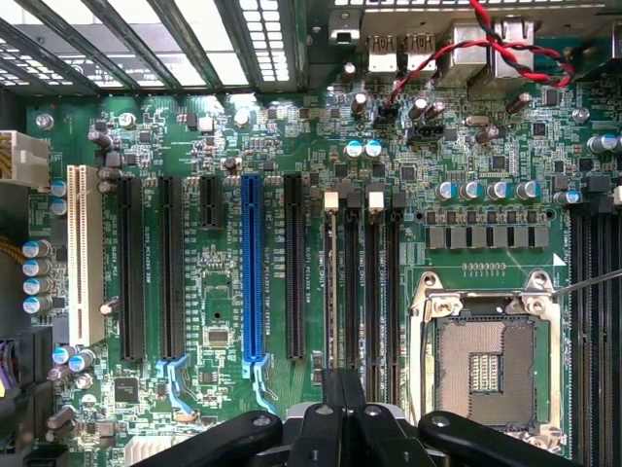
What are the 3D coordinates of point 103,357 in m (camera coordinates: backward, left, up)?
(-0.194, 0.106, -0.061)

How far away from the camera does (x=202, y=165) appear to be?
0.194m

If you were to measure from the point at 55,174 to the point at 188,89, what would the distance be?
0.264 feet

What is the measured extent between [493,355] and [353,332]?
2.83 inches

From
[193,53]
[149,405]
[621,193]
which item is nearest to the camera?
[193,53]

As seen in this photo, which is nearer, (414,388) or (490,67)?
(490,67)

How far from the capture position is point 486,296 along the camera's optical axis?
191 millimetres

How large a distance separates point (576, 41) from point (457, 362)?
165mm

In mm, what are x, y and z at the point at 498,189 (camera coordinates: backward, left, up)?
(-186, -92, 24)

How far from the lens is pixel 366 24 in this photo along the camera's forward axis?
16.6cm

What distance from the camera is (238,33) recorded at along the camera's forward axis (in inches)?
5.38

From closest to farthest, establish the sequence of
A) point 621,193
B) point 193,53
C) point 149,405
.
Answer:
point 193,53, point 621,193, point 149,405

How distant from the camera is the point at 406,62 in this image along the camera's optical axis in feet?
0.588

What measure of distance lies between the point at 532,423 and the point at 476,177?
0.128 metres

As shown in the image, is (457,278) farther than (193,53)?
Yes

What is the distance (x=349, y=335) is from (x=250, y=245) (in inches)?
2.63

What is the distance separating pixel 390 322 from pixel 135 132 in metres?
0.161

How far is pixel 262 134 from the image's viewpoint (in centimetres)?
19.4

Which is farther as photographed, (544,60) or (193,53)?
(544,60)

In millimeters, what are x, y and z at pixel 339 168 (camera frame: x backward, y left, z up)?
(-194, -15, 35)

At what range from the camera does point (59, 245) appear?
0.191 m

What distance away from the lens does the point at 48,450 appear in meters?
0.189

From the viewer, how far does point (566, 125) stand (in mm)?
192
